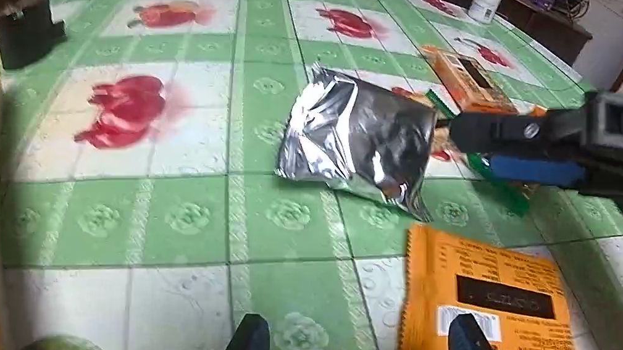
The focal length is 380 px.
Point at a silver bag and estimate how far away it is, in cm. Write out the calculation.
Position in the image: (357, 136)
Opposite edges: (290, 117), (428, 160)
Size in pixels = sqrt((428 - 290)**2 + (160 - 117)**2) = 145 px
Real size ~ 8.1 cm
Depth = focal length * real size / size in pixels = 380 * 8.1 / 145 = 21.2 cm
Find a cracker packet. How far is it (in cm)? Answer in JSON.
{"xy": [515, 295], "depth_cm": 17.8}
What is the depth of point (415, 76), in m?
0.352
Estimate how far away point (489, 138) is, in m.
0.153
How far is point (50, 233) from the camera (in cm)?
14.7
